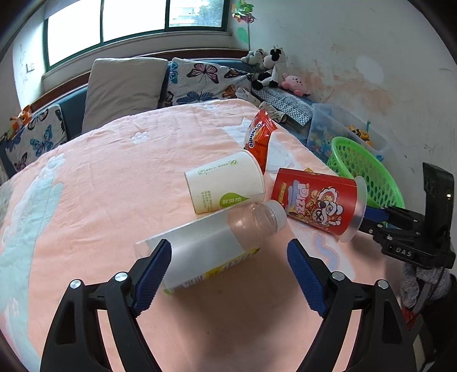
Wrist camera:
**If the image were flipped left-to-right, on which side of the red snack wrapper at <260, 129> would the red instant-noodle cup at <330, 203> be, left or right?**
left

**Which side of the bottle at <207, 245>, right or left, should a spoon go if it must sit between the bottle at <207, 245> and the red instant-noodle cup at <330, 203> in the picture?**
right

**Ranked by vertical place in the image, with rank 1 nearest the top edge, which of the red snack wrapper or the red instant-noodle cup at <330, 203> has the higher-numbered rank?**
the red instant-noodle cup

